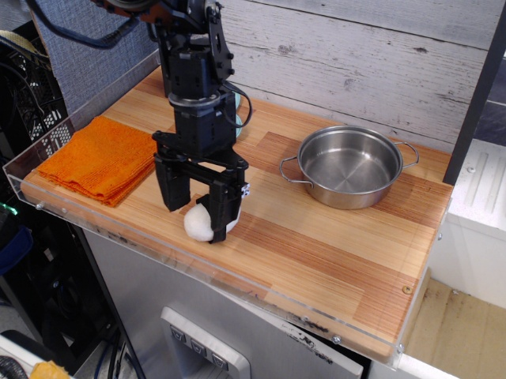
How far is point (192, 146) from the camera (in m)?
0.380
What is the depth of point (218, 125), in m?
0.386
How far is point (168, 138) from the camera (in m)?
0.412
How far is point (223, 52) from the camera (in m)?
0.362
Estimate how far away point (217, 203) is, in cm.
38.2
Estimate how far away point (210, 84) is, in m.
0.367
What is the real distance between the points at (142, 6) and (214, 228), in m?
0.191
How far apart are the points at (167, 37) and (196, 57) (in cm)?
3.6
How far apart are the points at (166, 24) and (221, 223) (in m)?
0.158
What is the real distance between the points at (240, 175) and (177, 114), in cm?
6.9
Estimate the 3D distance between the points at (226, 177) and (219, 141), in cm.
3.4
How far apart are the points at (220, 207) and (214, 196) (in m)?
0.010
